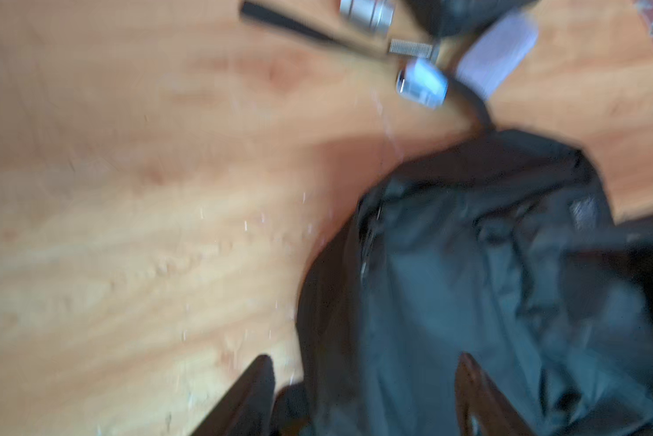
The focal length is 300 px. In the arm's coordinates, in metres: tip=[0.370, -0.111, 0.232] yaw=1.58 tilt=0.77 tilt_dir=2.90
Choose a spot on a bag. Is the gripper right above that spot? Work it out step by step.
Bag: at (459, 266)
Where the gripper would land: (308, 320)
Gap right in the picture ≈ 0.161 m
Gap up in the picture ≈ 0.048 m
Picture right, in the arm's axes = (cos(yaw), sin(yaw)) = (cos(1.58), sin(1.58)) = (-0.009, 1.000)
Picture up, in the arm's axes = (-sin(yaw), cos(yaw)) = (-1.000, -0.009)
Move = gap right × picture right + gap up × picture up = 0.161 × (-0.009, 1.000) + 0.048 × (-1.000, -0.009) = (-0.049, 0.161) m
Target = tip + move = (0.370, -0.111) + (-0.049, 0.161) = (0.321, 0.050) m
Distance to move = √((-0.049)² + 0.161²) = 0.168 m
Lined up (within 0.02 m)? 0.168 ≥ 0.02, so no
